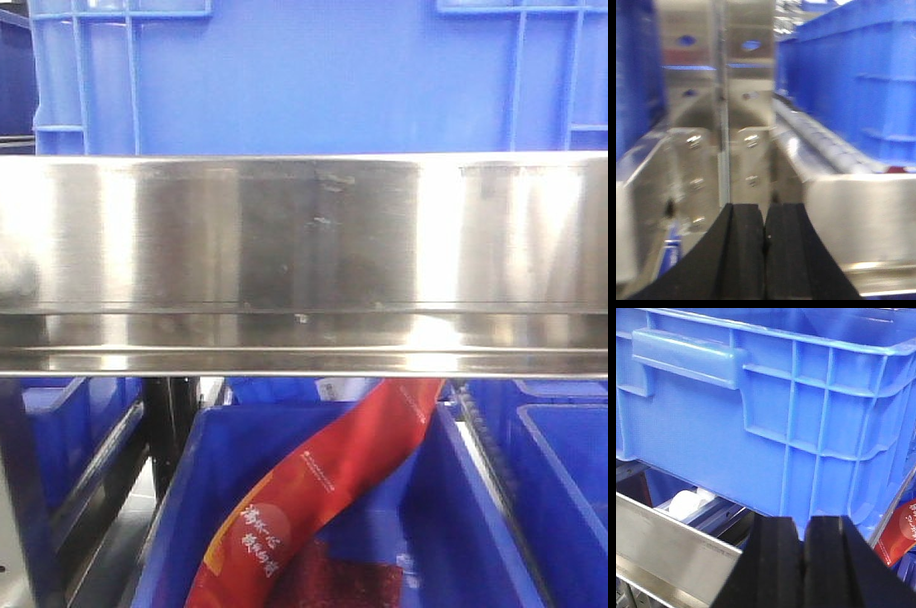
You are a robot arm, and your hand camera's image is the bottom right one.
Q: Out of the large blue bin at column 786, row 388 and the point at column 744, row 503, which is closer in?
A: the large blue bin at column 786, row 388
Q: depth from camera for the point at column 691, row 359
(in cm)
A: 27.6 cm
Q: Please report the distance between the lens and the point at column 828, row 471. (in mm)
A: 265 mm
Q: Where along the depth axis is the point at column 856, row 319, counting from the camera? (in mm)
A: 600 mm
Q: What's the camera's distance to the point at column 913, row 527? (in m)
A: 0.838 m
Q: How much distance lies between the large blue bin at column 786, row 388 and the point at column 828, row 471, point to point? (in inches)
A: 2.6 in
